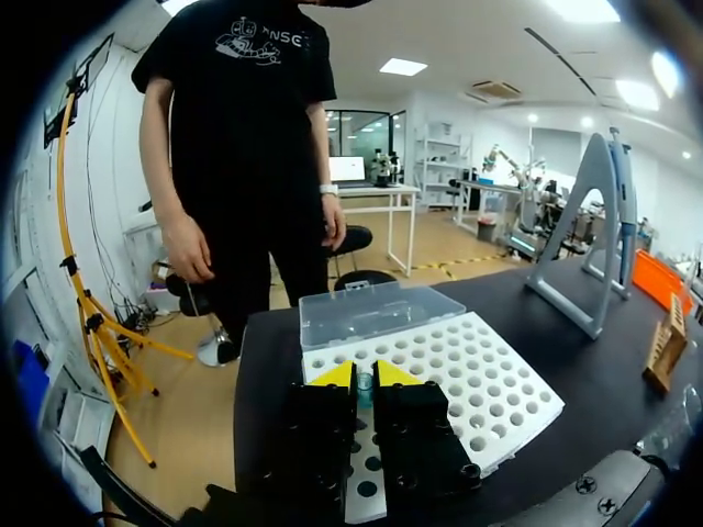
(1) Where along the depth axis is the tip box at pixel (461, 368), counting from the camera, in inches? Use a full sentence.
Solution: The distance between the camera and the tip box at pixel (461, 368) comes out to 4.8in.
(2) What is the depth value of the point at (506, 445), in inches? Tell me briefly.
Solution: The point at (506, 445) lies at roughly 2.8in from the camera.
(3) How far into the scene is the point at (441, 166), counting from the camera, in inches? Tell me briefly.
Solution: The point at (441, 166) is at a depth of 165.8in.
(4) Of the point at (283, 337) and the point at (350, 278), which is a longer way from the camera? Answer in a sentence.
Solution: In this photo, of the point at (283, 337) and the point at (350, 278), the more distant one is the point at (350, 278).
